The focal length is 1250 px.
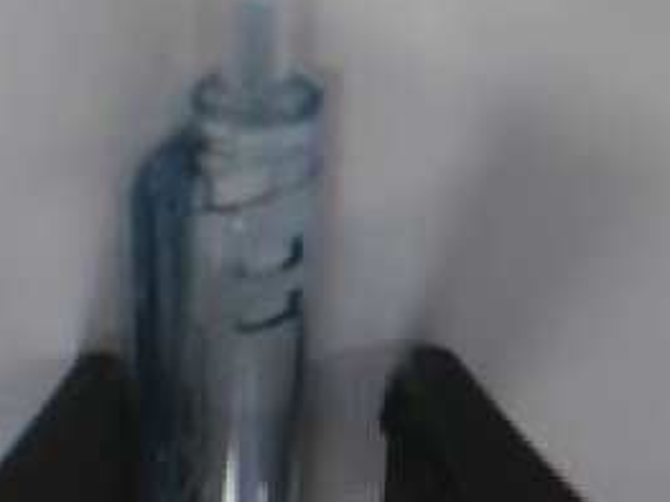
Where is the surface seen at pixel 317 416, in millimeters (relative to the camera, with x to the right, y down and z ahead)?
(-2, 16, 123)

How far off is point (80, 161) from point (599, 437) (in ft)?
0.19

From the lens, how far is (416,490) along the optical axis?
10.4 centimetres

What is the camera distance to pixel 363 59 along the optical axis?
105 mm

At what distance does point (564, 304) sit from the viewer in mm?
119

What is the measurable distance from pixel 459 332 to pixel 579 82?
0.03 metres

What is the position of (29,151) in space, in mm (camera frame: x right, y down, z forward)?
(-27, -9, 107)

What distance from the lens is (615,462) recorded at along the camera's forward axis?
0.13 m

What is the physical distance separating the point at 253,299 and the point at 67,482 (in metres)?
0.02

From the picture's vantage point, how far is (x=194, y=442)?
11.3 cm

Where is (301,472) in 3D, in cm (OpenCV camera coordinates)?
(-0.3, 2.2, 12.6)

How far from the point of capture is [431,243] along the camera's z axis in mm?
115

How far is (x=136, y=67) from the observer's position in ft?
0.34

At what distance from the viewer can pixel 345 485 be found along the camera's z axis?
0.13 metres

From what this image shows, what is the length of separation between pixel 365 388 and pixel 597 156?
1.23 inches

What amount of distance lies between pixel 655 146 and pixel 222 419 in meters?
0.04

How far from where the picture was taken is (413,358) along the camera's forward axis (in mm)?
116

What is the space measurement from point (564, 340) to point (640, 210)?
0.049 feet
